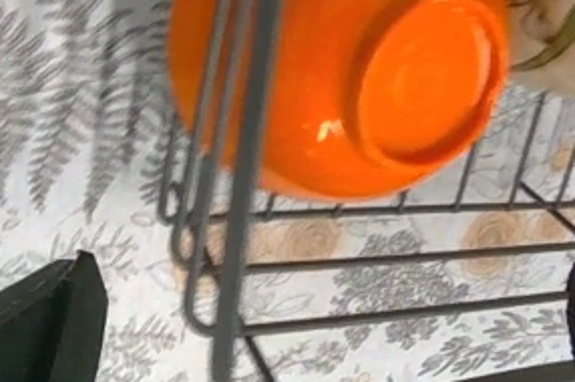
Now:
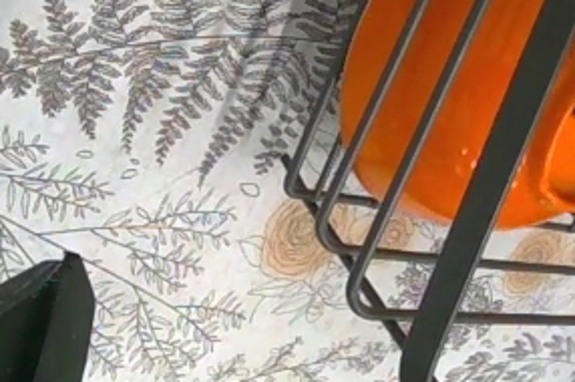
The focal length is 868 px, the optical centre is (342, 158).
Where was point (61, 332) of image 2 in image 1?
on the gripper
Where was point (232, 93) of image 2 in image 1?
[96, 134]
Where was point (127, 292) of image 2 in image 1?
hidden
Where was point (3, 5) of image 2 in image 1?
out of view
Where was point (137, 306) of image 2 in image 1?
hidden
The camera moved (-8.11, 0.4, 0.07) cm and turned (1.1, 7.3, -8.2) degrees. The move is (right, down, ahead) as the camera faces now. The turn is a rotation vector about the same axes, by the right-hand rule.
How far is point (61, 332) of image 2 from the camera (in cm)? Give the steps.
In image 1: it moves with the camera, so can't triangulate
Depth by eye: about 13.2 cm
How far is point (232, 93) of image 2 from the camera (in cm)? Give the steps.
In image 1: (96, 134)
Lens distortion: small
Corrected for the turn = (96, 134) rotated by (-1.1, -7.3, 8.2) degrees = (-23, 105)
Shift in x = -23 - 232 = -255 px
Pixels from centre = -23 - 342 = -365 px
Depth = (focal length * move right - pixels from centre * move ahead) / shift = (868 * (-8.11) - (-365) * 0.07) / (-255) = (-7039.48 - (-25.55)) / (-255) = -7013.93 / (-255) = 27.5 cm
